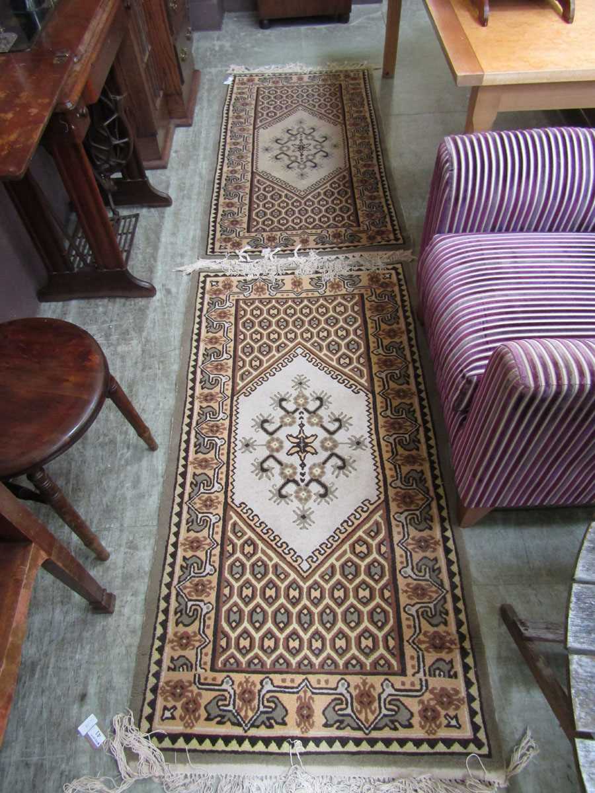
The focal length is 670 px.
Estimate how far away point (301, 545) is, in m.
1.804
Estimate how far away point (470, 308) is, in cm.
172.0
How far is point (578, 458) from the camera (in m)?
1.541
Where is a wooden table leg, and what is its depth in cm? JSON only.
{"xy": [88, 217], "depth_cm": 215.8}
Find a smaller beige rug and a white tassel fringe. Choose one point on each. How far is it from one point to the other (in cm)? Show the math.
Smaller beige rug: pixel (301, 166), depth ≈ 279.8 cm
White tassel fringe: pixel (297, 262), depth ≈ 244.1 cm
Difference in the image plane ≈ 47.5 cm
Depth difference = 279.8 - 244.1 = 35.7 cm
Distance = √(difference in the image plane² + depth difference²) = √(47.5² + 35.7²) = 59.4 cm
